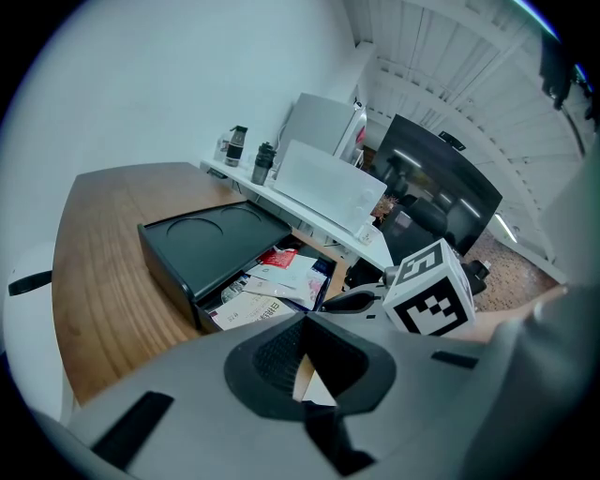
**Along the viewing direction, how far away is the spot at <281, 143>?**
1.051 meters

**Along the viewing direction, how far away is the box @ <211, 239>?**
0.184 meters

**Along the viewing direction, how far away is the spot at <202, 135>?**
0.588 meters

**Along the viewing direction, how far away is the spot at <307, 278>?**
0.251 meters

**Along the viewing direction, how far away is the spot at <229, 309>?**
0.153 meters

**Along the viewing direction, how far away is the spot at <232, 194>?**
0.511 meters

